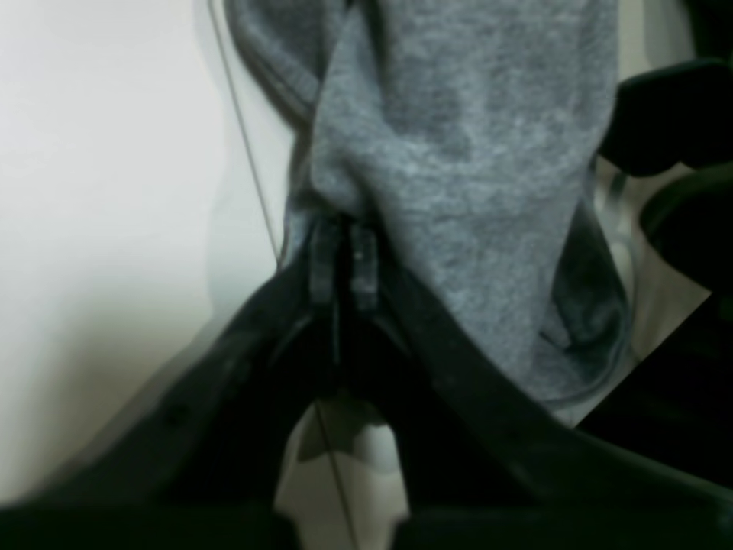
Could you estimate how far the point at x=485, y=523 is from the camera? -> About 0.040 m.
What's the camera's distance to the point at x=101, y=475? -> About 0.050 m.
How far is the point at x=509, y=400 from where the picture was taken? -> About 0.061 m.
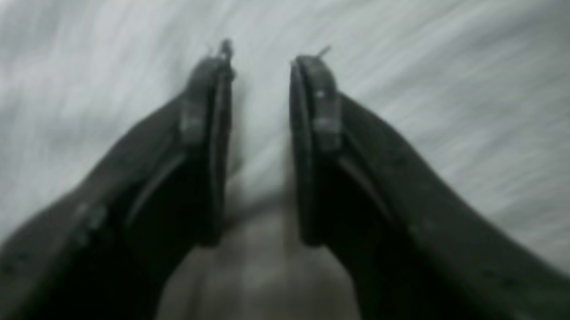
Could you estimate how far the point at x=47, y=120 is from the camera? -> About 0.162 m.
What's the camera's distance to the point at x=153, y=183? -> About 0.077 m.
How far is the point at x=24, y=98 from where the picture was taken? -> About 0.159 m.
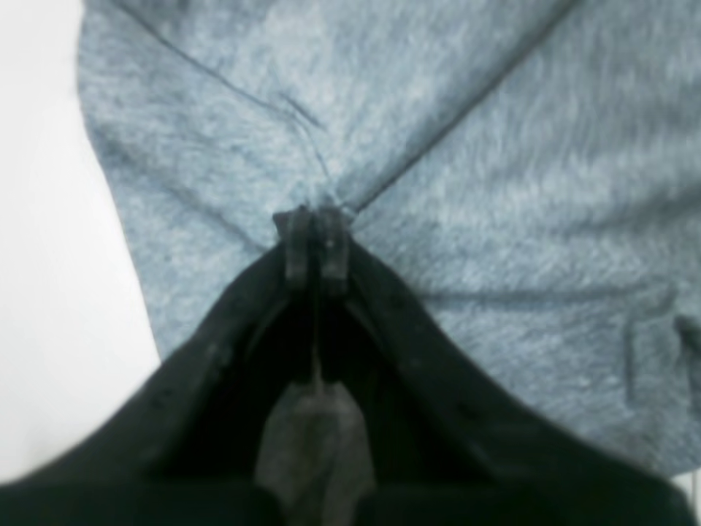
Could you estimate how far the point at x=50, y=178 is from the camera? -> About 0.109 m.
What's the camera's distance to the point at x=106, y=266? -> About 0.113 m.
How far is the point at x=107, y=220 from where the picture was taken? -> About 0.111 m.
